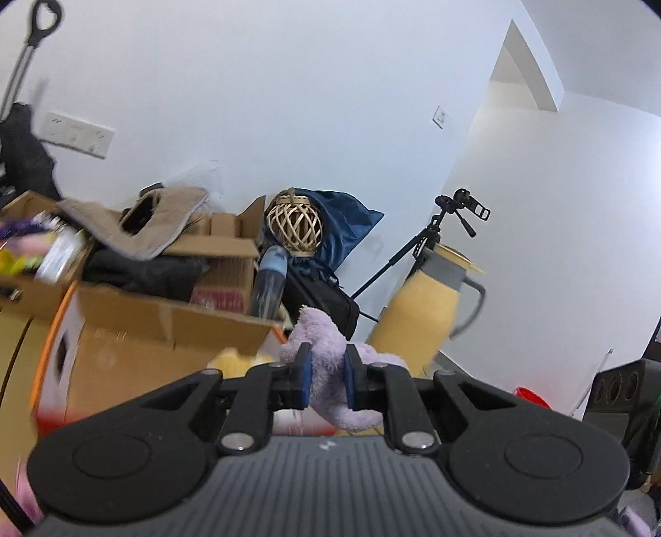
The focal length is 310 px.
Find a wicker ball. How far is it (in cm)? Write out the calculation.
Location: (292, 219)
Opposite edges: (275, 198), (317, 247)
Apparent span = √((317 - 275)² + (247 - 198)²) = 65 px
Physical span ≈ 21.4 cm
Depth = focal length · physical span / apparent span = 310 · 21.4 / 65 = 102.1 cm
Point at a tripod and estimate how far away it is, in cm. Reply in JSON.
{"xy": [478, 209], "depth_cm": 116.1}
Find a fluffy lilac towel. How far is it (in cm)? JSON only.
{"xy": [324, 397], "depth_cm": 13.7}
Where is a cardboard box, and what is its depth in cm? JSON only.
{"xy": [115, 345], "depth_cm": 34.4}
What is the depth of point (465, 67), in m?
1.173
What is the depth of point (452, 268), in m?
0.541
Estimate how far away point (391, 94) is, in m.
1.069
